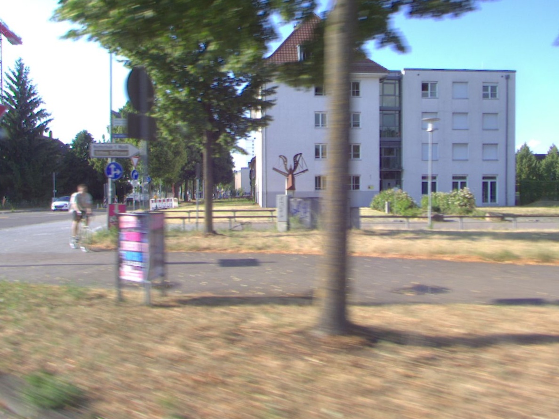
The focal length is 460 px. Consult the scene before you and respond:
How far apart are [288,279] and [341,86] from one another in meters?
4.25

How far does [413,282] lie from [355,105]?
4.01m

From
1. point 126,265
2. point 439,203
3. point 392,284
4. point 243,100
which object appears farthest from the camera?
point 439,203

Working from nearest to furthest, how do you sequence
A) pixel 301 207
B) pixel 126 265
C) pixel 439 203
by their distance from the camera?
pixel 126 265 → pixel 301 207 → pixel 439 203

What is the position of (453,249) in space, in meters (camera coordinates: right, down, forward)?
(3.92, 0.86, 10.33)

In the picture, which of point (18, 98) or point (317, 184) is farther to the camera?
point (18, 98)

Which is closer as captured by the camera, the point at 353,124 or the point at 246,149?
the point at 353,124

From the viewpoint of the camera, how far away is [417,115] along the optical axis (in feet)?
136

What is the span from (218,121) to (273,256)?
6.24 m

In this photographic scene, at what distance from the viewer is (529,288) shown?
22.6 ft

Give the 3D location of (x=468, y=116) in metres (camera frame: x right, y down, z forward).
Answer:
(17.33, -8.20, 41.86)

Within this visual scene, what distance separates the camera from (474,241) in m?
12.5

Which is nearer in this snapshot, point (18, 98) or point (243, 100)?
point (243, 100)

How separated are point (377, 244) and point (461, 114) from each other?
35.2 meters

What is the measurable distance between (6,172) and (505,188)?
58.7 m

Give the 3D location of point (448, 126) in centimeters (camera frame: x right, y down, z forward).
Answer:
(1543, -725, 4168)

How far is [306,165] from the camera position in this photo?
134 feet

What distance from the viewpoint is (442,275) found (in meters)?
8.02

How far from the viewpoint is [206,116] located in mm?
15648

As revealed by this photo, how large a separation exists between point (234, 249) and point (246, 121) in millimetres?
4939

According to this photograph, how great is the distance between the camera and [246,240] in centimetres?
1349

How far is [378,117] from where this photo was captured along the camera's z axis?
41225mm

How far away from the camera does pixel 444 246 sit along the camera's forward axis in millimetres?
10456
